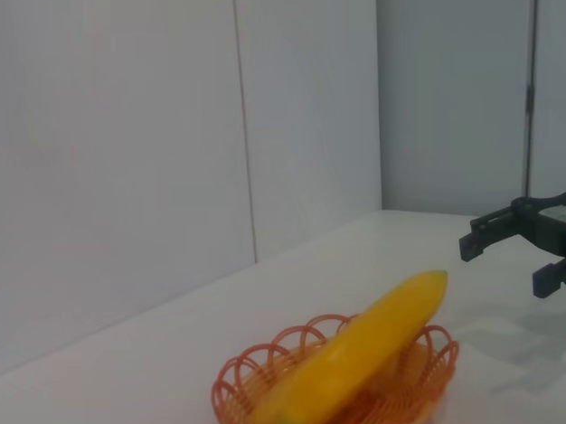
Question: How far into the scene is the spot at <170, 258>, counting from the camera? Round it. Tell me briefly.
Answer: The spot at <170, 258> has a depth from the camera of 0.60 m.

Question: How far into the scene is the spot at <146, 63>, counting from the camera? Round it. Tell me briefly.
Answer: The spot at <146, 63> has a depth from the camera of 0.55 m.

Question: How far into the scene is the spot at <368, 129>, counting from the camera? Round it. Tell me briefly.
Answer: The spot at <368, 129> has a depth from the camera of 0.93 m.

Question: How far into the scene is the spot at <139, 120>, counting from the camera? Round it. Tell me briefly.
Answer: The spot at <139, 120> has a depth from the camera of 0.55 m.

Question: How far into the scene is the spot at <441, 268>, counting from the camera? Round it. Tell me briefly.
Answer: The spot at <441, 268> has a depth from the camera of 0.66 m.

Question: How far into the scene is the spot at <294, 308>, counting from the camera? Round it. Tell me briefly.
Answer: The spot at <294, 308> has a depth from the camera of 0.57 m.

